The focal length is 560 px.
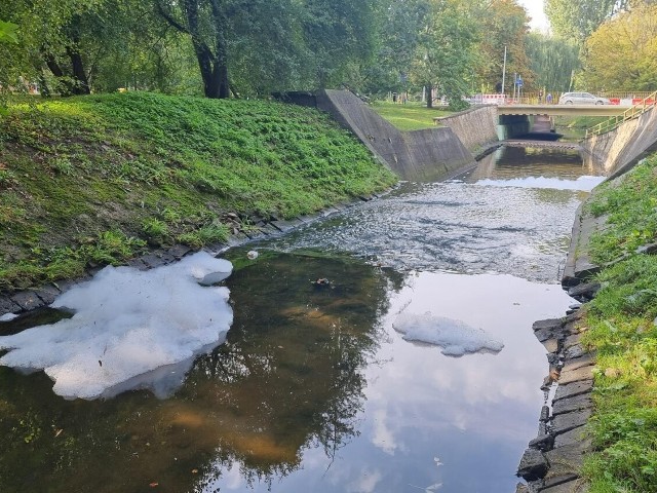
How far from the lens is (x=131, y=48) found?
68.5 feet

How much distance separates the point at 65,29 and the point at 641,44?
167 feet

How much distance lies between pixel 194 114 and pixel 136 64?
5.83 meters

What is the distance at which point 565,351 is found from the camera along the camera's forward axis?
706 centimetres

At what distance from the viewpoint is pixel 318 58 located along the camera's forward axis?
26169 millimetres

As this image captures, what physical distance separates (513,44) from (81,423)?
6479 cm

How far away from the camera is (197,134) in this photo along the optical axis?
1789 centimetres

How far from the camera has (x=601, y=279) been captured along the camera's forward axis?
8556mm

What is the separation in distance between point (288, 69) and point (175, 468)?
20.5m

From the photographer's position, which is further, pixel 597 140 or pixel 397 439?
pixel 597 140

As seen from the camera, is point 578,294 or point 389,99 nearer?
point 578,294

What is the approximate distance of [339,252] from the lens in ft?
42.4

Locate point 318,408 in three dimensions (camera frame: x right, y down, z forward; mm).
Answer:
(-105, 1770, 6105)

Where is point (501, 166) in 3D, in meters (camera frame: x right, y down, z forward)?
(11.06, -5.09, 35.42)

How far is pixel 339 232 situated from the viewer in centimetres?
1500

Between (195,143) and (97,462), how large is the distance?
13.3 m

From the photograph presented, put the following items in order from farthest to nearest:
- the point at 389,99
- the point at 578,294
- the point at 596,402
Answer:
1. the point at 389,99
2. the point at 578,294
3. the point at 596,402

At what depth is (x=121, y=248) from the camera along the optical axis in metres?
10.9

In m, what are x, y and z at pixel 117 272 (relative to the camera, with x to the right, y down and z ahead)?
(-3.83, 0.48, 10.20)

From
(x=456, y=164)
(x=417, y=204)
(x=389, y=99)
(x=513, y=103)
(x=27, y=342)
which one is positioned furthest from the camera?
(x=389, y=99)

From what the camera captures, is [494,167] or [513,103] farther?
[513,103]

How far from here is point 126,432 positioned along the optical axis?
5.68 metres

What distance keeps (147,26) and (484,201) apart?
14.1 meters
